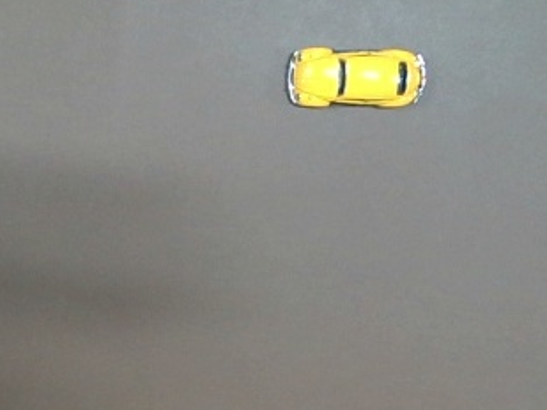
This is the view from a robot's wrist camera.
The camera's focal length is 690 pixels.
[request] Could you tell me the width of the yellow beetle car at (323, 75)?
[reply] Close to 0.041 m.
